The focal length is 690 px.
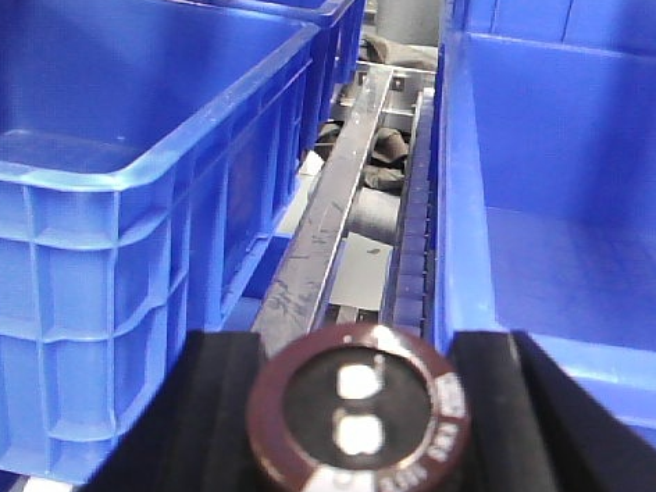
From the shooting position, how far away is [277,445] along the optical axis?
0.283 ft

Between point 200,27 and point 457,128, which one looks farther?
point 200,27

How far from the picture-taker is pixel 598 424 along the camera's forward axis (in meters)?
0.086

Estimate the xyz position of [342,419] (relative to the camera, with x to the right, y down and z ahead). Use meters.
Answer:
(0.002, 0.022, 0.091)

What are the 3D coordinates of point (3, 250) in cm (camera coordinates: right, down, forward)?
(-13.3, 0.1, 29.7)

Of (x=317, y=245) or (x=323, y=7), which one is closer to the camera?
(x=317, y=245)

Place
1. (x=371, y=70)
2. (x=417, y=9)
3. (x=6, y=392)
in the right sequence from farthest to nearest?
(x=417, y=9) → (x=371, y=70) → (x=6, y=392)

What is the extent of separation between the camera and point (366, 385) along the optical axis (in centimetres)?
9.5

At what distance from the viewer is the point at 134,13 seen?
66.4 cm

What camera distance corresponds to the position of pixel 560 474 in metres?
0.087

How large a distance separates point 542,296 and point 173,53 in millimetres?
412

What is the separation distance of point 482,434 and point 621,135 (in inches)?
23.15

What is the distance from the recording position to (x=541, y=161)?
2.083 feet

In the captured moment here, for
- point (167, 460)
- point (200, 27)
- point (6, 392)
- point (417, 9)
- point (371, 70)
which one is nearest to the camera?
point (167, 460)

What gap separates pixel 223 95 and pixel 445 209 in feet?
0.547

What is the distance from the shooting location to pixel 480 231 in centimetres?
27.1

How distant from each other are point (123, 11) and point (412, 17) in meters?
1.230

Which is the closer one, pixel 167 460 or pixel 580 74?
pixel 167 460

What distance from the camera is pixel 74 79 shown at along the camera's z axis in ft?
2.313

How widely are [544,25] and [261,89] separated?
0.298 meters

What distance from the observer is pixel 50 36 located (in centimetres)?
68.7

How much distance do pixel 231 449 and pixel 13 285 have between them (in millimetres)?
251

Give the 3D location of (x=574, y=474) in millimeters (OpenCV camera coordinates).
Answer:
(28, 26, 83)
